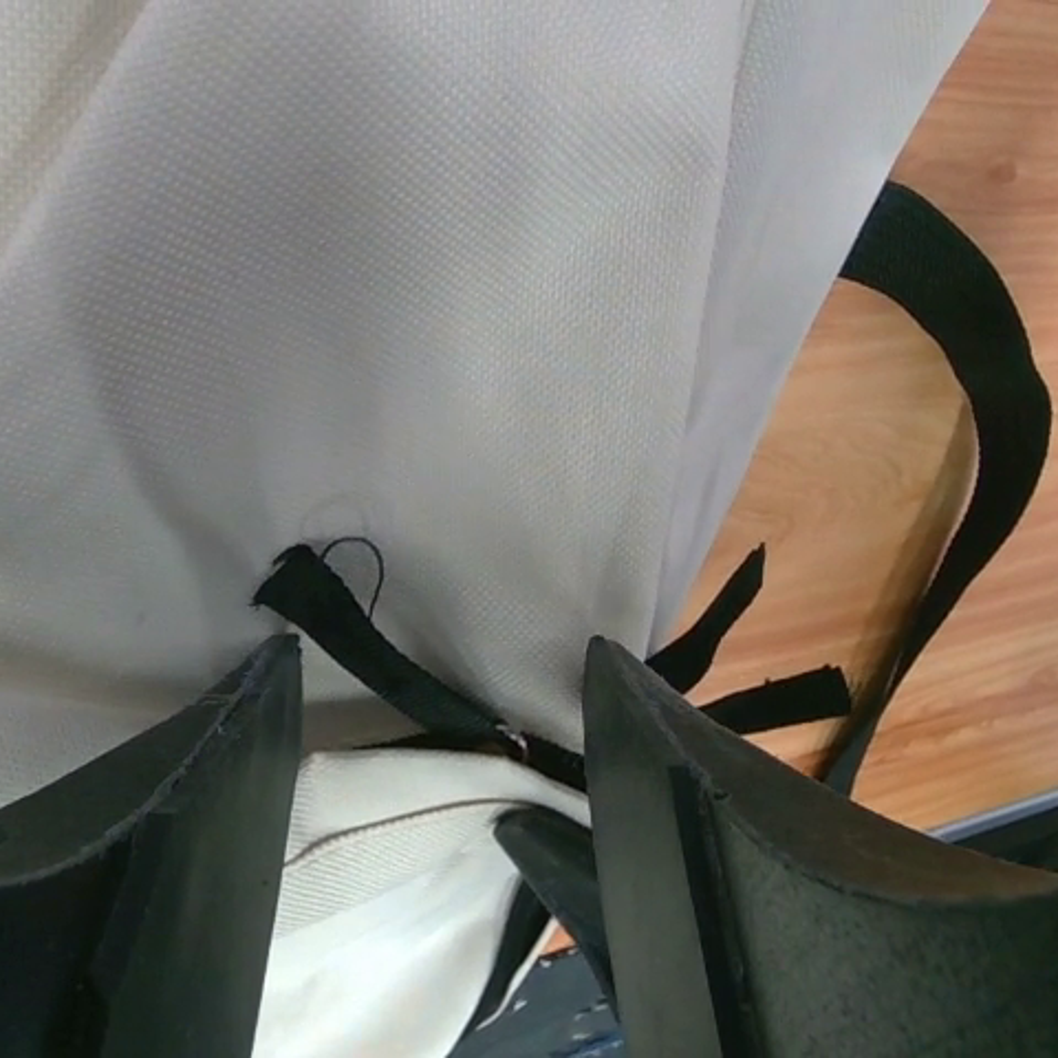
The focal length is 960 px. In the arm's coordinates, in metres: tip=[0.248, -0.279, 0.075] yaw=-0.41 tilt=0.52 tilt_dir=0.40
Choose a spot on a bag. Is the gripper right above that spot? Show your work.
Bag: at (31, 307)
Going straight down, the gripper lands at: (440, 649)
Gap right in the image ≈ -0.050 m
Gap up in the image ≈ 0.059 m
Image right, in the arm's axes = (cos(yaw), sin(yaw)) = (cos(-0.41), sin(-0.41)) = (0.917, -0.399)
Image up, in the arm's axes = (-sin(yaw), cos(yaw)) = (0.399, 0.917)
Move = gap right · image right + gap up · image up = -0.050 · (0.917, -0.399) + 0.059 · (0.399, 0.917) = (-0.022, 0.074) m
Goal = tip + move = (0.248, -0.279) + (-0.022, 0.074) = (0.226, -0.205) m
Length of the move = √((-0.022)² + 0.074²) = 0.077 m
Lined up (within 0.02 m)? 0.077 ≥ 0.02, so no
